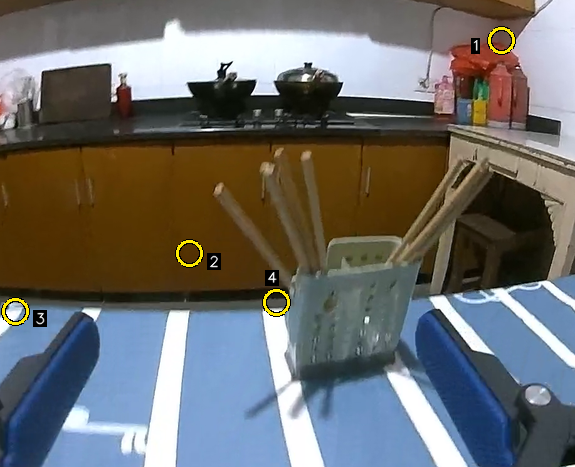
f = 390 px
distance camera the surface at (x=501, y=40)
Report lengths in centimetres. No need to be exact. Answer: 198
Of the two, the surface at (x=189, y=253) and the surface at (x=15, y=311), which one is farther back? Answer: surface at (x=189, y=253)
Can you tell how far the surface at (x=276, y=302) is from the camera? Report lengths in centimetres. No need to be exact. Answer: 173
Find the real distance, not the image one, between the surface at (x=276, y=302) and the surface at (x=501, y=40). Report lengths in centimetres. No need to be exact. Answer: 213
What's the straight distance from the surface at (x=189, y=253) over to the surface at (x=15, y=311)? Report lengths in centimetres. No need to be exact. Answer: 113
